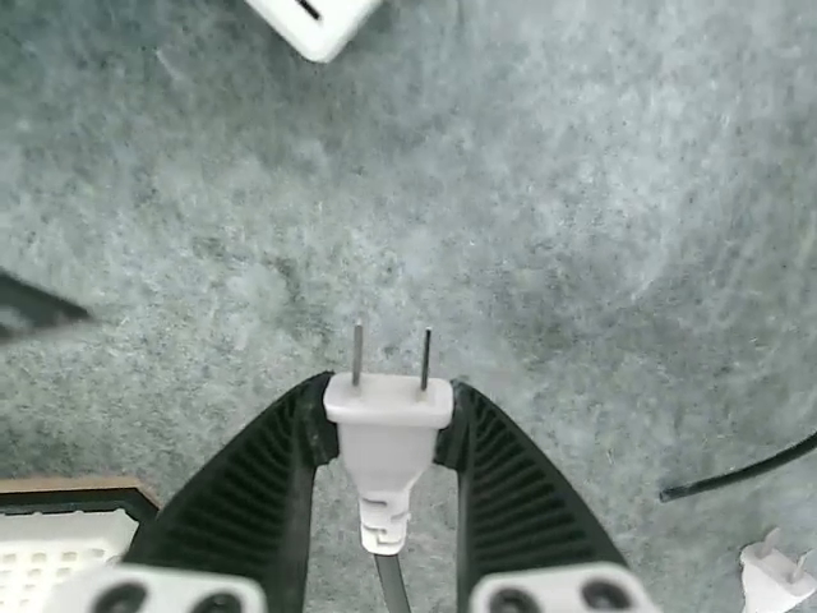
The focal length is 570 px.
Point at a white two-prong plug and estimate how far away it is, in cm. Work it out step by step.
Location: (389, 418)
Endpoints: (327, 414), (433, 454)
Size in the image = √((433 − 327)² + (454 − 414)²) = 113 px
Real size ≈ 2.2 cm
Distance from the camera = focal length × real size / size in the image = 570 × 2.2 / 113 = 11.1 cm
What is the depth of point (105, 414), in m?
0.201
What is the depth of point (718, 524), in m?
0.225
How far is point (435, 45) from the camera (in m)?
0.155
